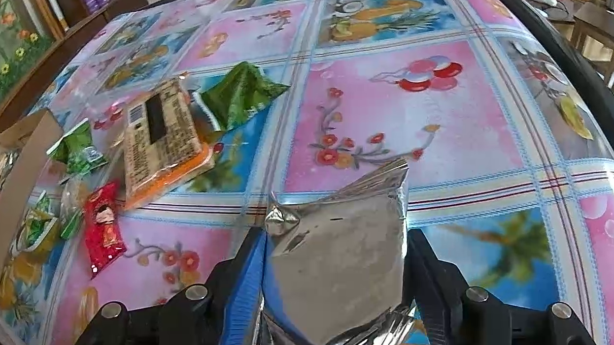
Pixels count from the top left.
Query: Is the green packet seen at [246, 91] narrow enough to fit between gripper fingers that open to 9.3 cm? Reply YES or NO.
Result: YES
Query: Which direction, right or left, gets the red snack packet seen at [101, 236] over to the green packet seen at [246, 91]?
Result: right
Query: From what you can see on screen, is the red snack packet seen at [101, 236] up or down from the green packet seen at [246, 91]?
Result: down
